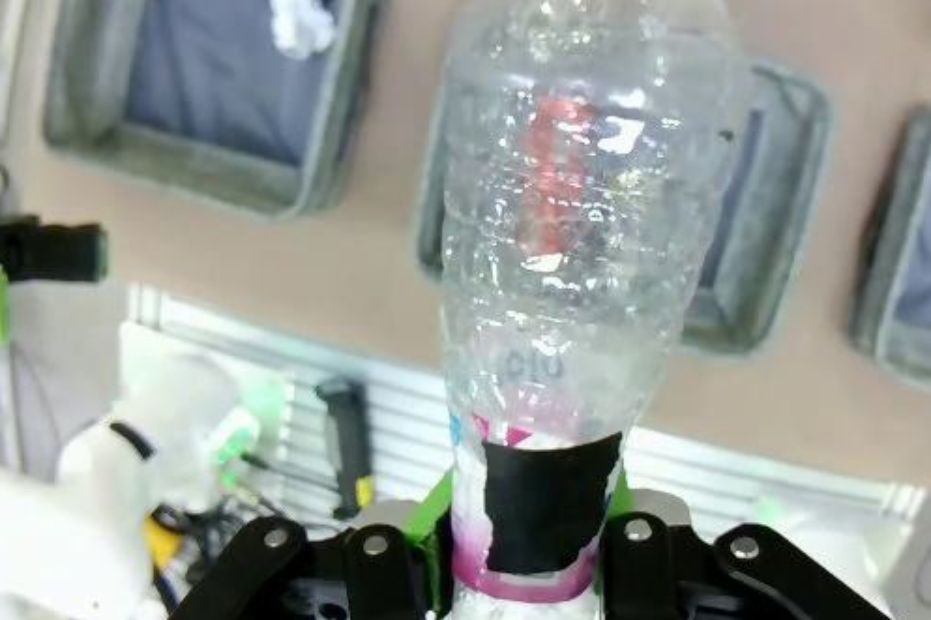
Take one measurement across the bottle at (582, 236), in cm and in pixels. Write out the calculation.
Actual size: about 3.8 cm
Edges: (444, 236), (710, 236)
Size in the image = 710 - 444 = 266 px
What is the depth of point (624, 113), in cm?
8.2
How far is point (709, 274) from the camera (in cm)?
55.6
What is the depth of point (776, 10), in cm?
49.9
